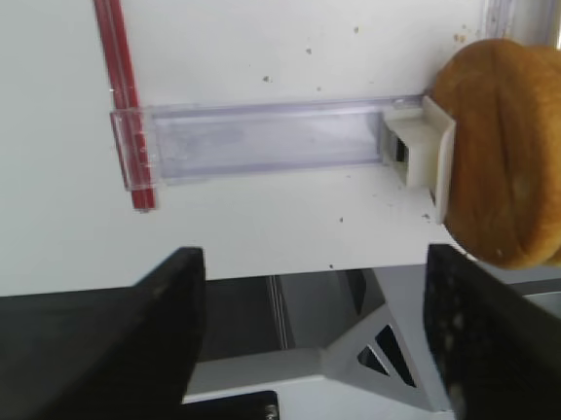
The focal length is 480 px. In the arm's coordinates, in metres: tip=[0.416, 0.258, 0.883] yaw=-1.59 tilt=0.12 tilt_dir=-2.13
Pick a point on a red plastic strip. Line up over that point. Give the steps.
Red plastic strip: pixel (124, 80)
Going straight down, the gripper lands at: (286, 125)
Gap right in the picture ~ -0.070 m
Gap up in the picture ~ 0.024 m
Picture right, in the arm's axes = (cos(yaw), sin(yaw)) = (cos(-1.59), sin(-1.59)) = (-0.019, -1.000)
Picture up, in the arm's axes = (-sin(yaw), cos(yaw)) = (1.000, -0.019)
Move = gap right * picture right + gap up * picture up = -0.070 * (-0.019, -1.000) + 0.024 * (1.000, -0.019) = (0.025, 0.070) m
Goal = tip + move = (0.416, 0.258) + (0.025, 0.070) = (0.441, 0.328) m
Length of the move = sqrt(0.025**2 + 0.070**2) = 0.074 m
Lined up already (within 0.02 m)? 0.074 >= 0.02, so no
